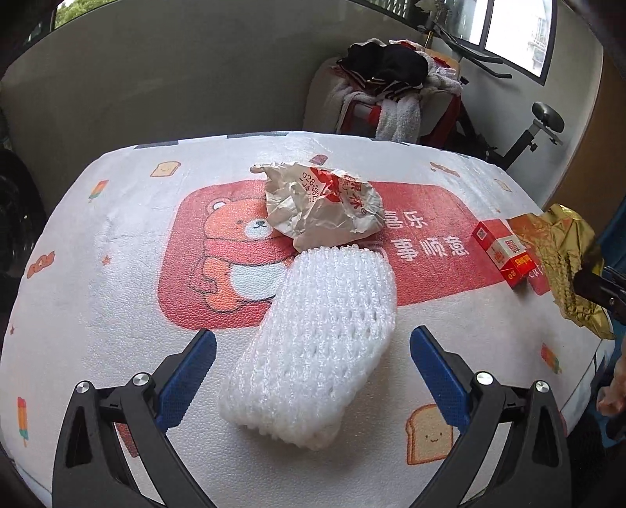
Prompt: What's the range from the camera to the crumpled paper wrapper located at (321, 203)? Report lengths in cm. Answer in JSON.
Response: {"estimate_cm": 19.3}

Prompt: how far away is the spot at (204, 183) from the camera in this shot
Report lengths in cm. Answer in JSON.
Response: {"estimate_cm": 26.0}

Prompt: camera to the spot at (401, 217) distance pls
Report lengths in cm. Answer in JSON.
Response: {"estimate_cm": 25.7}

